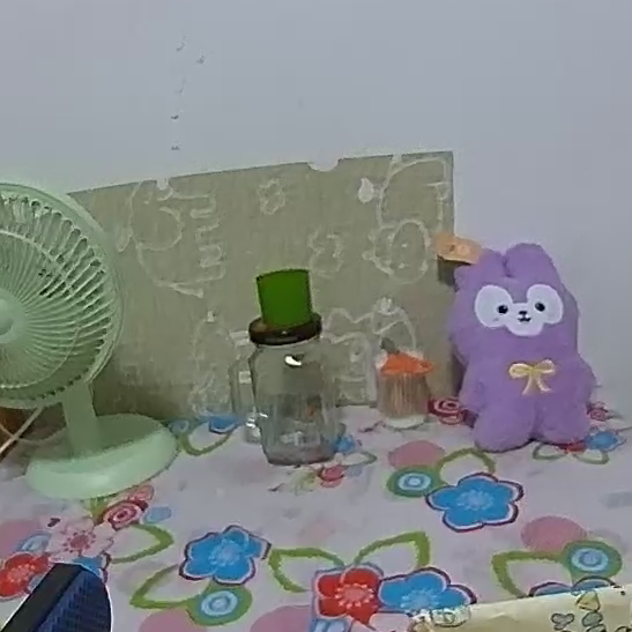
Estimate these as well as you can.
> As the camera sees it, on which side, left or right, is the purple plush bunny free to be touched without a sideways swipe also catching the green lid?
right
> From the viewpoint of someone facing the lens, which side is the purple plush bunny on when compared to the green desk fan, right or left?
left
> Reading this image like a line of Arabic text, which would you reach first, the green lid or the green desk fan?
the green lid
